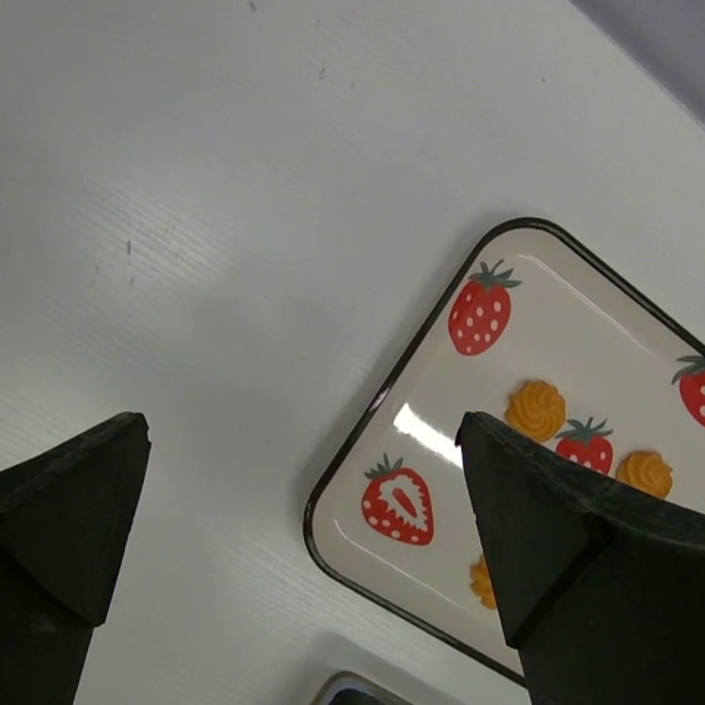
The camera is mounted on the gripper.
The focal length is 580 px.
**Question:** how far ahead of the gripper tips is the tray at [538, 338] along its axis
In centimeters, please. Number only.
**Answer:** 17.0

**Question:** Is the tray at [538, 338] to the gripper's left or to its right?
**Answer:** right

